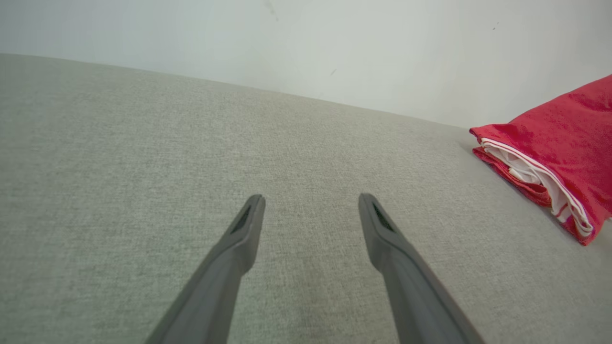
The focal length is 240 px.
How far back from the lens is the surface at x=544, y=329 in meters? Digits only.
0.143
what is distance between the surface at x=130, y=147 and the surface at x=267, y=287
Answer in meters. Digits only.
0.135
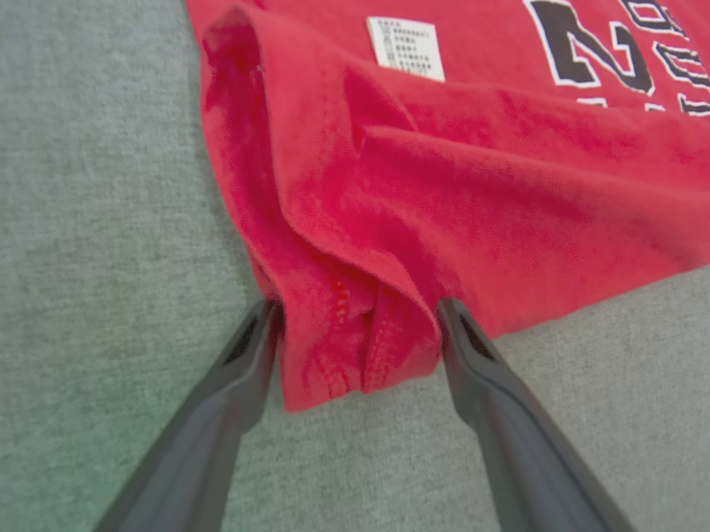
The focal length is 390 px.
How far back from the lens is the garment at x=516, y=183 in meters? Digits only.
0.124
what is distance between the surface at x=409, y=90 and the surface at x=637, y=311
Answer in meters. Digits only.
0.124
